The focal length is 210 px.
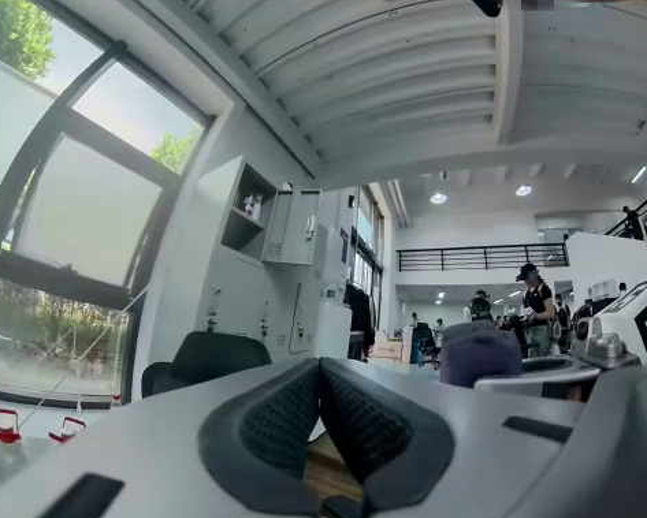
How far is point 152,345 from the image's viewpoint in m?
0.835

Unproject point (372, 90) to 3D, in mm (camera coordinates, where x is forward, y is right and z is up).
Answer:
(1484, 429, 1457)

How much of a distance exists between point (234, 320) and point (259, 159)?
4.620 feet

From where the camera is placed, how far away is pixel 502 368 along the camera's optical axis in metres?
0.131

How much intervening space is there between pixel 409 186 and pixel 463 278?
3.315m

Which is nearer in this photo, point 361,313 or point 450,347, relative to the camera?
point 450,347

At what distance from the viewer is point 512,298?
4943mm

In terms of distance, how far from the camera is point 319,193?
1.114 meters

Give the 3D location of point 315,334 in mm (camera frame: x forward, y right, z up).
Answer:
(1457, -59, -548)

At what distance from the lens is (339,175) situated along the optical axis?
2.302 meters

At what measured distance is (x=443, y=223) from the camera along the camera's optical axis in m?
5.949

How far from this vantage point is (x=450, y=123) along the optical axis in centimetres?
163.5

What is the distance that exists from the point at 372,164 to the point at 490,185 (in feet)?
19.306

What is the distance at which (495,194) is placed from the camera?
5.233 meters

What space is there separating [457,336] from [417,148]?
2.268 meters

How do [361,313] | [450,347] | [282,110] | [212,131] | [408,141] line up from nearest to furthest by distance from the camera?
1. [450,347]
2. [212,131]
3. [282,110]
4. [408,141]
5. [361,313]

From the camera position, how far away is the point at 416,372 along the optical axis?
12.997 feet

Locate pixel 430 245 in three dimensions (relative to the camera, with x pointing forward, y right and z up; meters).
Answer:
(6.045, 3.311, 0.424)

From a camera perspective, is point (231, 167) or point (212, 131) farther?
point (212, 131)

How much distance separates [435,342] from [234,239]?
532.7 centimetres

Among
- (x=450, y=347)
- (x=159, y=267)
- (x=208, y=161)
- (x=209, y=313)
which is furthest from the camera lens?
(x=208, y=161)

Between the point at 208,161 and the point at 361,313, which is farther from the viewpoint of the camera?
the point at 361,313

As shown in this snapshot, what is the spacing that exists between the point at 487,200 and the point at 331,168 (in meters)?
5.836
